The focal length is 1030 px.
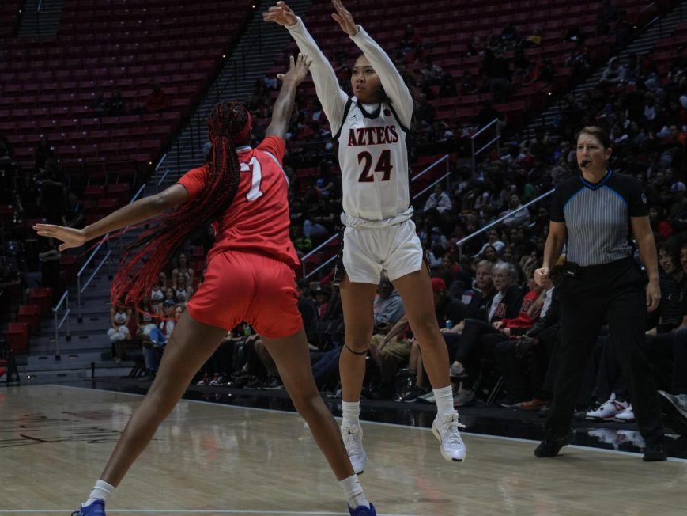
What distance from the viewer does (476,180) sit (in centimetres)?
1544

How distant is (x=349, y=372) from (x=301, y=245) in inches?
422

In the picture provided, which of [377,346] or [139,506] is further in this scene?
[377,346]

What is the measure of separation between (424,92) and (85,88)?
8.31 m

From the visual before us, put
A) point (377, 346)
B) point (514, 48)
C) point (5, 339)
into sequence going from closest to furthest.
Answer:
point (377, 346) → point (5, 339) → point (514, 48)

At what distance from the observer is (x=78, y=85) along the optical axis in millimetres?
23399

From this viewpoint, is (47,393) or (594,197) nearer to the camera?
(594,197)

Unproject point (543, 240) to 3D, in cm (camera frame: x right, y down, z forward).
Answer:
(220, -20, 1149)

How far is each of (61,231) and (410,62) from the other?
18431 millimetres

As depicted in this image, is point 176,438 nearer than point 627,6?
Yes

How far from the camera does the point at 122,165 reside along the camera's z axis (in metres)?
20.7

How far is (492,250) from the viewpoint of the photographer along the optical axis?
37.3 ft

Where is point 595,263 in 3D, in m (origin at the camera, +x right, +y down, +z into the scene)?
(1.36, 0.03, 5.63)

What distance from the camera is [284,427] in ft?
25.8

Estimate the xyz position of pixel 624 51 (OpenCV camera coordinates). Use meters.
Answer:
(5.26, -3.88, 19.63)

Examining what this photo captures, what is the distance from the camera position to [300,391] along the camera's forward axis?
3874mm

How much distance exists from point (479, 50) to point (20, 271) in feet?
33.2

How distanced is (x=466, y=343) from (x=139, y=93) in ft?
52.6

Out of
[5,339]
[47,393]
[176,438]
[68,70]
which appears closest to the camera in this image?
[176,438]

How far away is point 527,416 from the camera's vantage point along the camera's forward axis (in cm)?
793

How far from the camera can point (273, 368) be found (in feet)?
39.3

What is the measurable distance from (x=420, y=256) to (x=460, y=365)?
395cm

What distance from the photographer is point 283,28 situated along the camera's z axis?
962 inches
